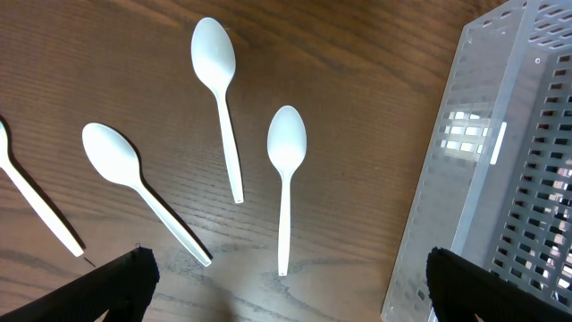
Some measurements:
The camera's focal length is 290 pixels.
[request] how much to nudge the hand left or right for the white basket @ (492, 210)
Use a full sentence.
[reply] To line the gripper up with the white basket @ (492, 210), it needs to move 0.223 m to the right.
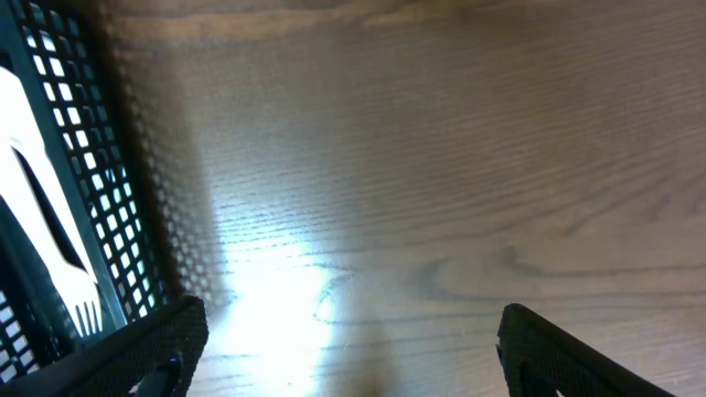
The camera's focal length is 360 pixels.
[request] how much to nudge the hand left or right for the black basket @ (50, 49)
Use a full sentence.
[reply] To line the gripper up with the black basket @ (50, 49), it needs to move 0.148 m to the left.
